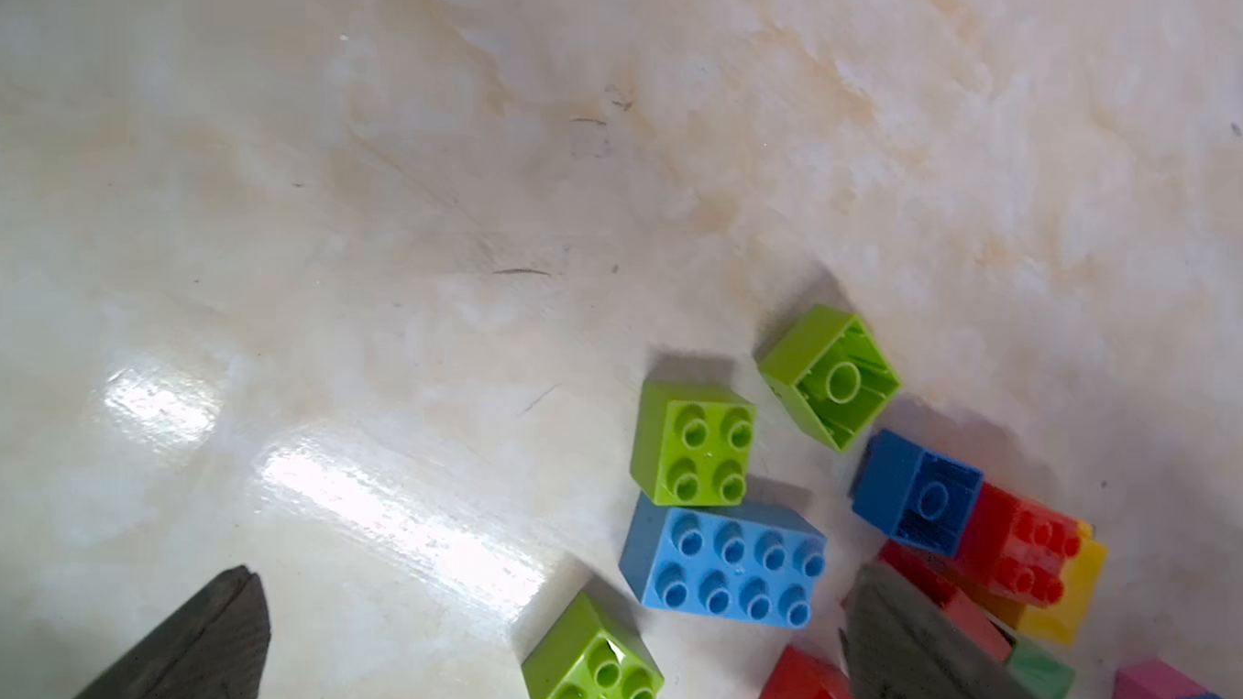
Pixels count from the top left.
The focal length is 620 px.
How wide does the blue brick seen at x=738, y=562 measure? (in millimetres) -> roughly 34 mm
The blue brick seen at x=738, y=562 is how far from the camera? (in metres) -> roughly 0.197 m
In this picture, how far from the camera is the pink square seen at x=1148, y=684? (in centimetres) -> roughly 28.4 cm
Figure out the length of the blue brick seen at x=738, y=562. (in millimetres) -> roughly 68 mm
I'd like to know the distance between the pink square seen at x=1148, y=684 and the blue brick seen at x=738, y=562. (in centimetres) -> roughly 25.1 cm
